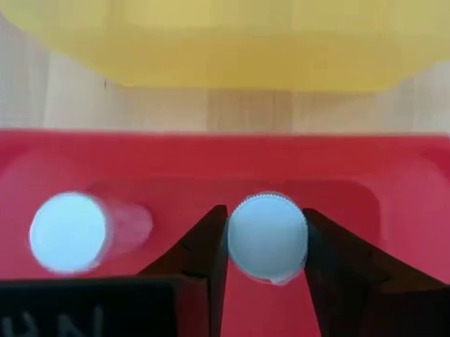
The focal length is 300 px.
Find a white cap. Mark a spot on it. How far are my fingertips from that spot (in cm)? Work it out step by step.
Where the fingertips would meet: pixel (269, 225), depth ~ 11.0 cm
White cap: pixel (68, 233), depth ~ 10.4 cm
Forward = object depth - fingertip depth = 10.4 - 11.0 = -0.6 cm
Right of the fingertips ~ -6.9 cm
Down from the fingertips ~ 0.2 cm
Total distance = sqrt(forward**2 + right**2 + down**2) = sqrt((-0.6)**2 + (-6.9)**2 + 0.2**2) = 6.9 cm
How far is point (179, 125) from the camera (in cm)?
17.3
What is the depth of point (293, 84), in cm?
16.4
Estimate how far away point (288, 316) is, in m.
0.159
